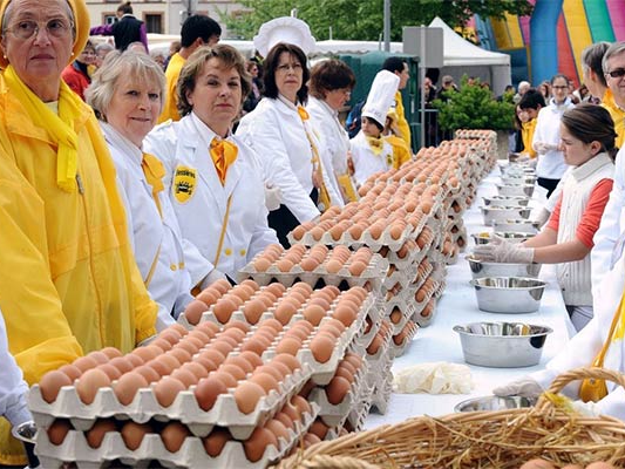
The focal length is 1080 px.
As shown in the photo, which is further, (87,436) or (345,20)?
(345,20)

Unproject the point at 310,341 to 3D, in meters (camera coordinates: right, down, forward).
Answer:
(0.00, 0.22, 2.24)

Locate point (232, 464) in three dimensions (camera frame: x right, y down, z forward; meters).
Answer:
(-0.14, 0.40, 1.85)

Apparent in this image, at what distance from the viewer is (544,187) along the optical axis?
10260 mm

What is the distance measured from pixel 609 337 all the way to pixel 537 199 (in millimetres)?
6262

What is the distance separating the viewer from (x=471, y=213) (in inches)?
332

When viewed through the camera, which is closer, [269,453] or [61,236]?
[269,453]

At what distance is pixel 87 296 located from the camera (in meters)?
3.10

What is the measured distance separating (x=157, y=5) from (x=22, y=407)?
5239cm

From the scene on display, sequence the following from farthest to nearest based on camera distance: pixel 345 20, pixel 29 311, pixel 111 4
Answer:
pixel 111 4
pixel 345 20
pixel 29 311

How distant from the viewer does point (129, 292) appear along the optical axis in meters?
3.31

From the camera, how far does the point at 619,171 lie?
479 centimetres

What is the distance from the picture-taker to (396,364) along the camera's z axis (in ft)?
12.4

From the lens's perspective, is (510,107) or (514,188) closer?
(514,188)

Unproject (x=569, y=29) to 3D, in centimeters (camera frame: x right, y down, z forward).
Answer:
(717, -571, 3006)

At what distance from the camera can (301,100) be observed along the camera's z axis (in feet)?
23.1

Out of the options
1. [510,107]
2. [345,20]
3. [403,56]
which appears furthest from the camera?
[345,20]

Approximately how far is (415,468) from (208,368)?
0.57 metres

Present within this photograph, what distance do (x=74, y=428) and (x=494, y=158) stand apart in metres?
11.6

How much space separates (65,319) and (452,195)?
341 centimetres

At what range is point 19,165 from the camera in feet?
9.54

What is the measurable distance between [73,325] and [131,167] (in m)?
0.89

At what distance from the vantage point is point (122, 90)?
4.03 meters
